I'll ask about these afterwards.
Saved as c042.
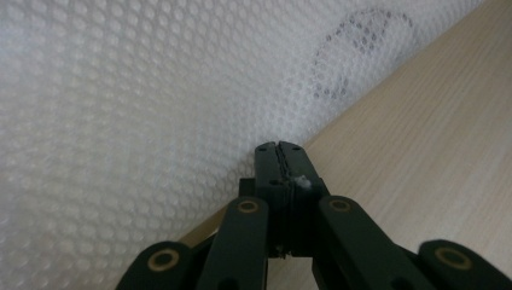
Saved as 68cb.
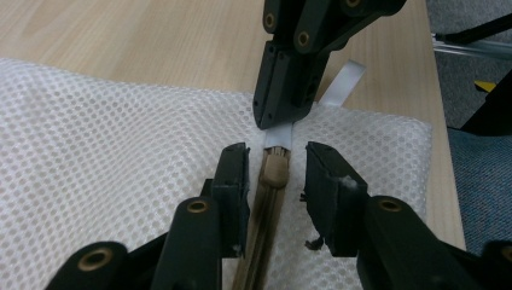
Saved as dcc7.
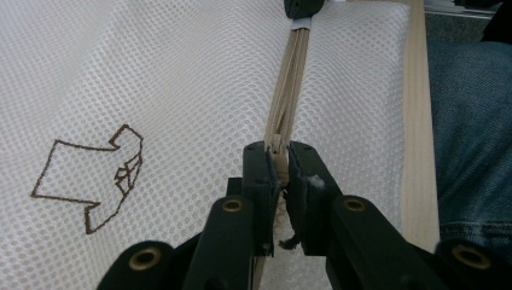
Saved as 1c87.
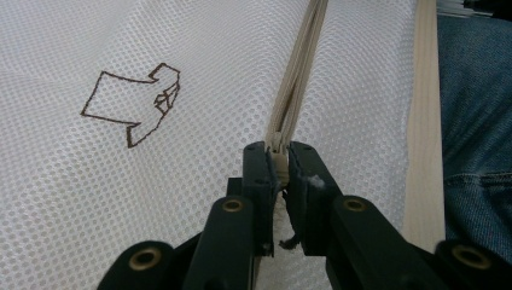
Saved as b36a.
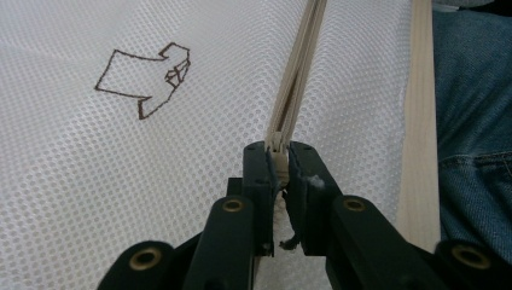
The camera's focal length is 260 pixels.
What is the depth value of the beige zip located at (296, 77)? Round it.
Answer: approximately 16 cm
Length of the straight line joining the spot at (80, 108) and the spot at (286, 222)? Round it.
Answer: approximately 15 cm
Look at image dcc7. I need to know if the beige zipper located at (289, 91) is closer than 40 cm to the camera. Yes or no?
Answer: yes
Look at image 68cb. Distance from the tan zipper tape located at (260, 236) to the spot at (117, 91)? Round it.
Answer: approximately 11 cm
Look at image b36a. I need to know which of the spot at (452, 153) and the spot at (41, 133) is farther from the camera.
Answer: the spot at (452, 153)
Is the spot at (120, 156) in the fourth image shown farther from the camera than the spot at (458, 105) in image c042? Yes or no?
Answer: yes
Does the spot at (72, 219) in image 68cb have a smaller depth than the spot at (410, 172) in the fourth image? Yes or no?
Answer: yes
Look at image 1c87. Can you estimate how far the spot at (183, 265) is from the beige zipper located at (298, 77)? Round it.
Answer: approximately 13 cm
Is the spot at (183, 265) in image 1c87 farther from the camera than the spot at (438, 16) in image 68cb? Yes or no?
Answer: no
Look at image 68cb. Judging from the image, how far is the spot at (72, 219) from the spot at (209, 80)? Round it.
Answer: approximately 10 cm
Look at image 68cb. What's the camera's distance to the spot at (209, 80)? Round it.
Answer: approximately 15 cm
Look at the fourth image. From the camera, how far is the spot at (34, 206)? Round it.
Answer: approximately 14 cm
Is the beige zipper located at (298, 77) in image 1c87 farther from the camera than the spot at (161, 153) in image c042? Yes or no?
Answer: yes
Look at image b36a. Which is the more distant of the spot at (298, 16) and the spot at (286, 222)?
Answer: the spot at (298, 16)
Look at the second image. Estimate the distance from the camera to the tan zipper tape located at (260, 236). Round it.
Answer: approximately 11 cm
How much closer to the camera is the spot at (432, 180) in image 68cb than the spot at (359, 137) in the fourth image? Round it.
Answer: 3 cm
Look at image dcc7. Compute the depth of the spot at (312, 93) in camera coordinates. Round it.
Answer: approximately 15 cm
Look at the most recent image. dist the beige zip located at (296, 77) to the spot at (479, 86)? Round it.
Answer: approximately 18 cm
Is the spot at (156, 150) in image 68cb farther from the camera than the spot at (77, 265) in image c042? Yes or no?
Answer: yes
